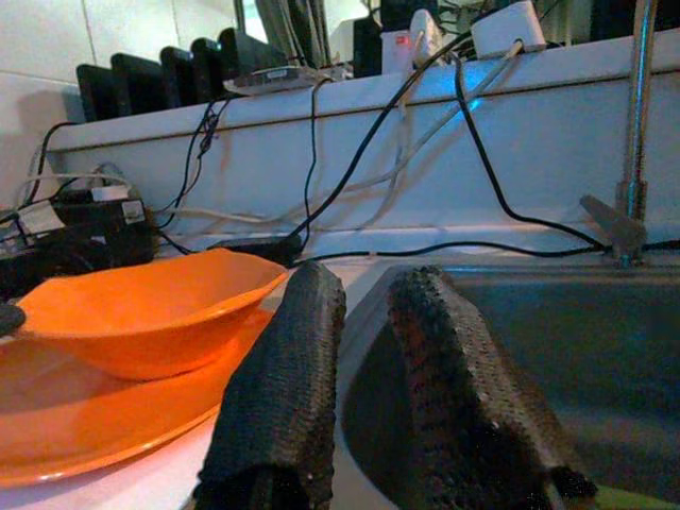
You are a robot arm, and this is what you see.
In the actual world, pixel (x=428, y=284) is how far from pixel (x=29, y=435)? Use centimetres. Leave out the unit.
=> 27.7
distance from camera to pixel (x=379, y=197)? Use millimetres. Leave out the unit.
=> 588
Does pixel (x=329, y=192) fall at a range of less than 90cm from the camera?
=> Yes
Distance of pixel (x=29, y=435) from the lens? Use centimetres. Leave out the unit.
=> 24.8
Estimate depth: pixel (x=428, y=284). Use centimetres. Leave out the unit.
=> 8.8
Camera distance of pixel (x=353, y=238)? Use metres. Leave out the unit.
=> 0.604
